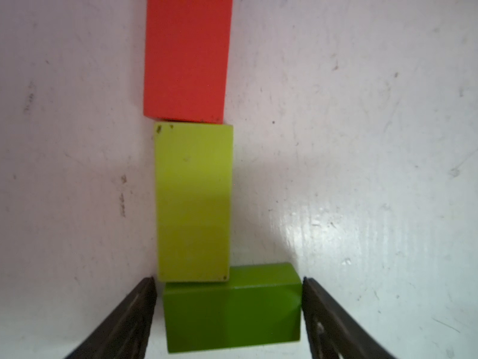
| the red block near 188,26 left-right offset | 0.5 inches to the left |
| gripper tip distance to the green block near 242,312 | 0.5 inches |
| the red block near 188,26 camera range | 2.7 inches |
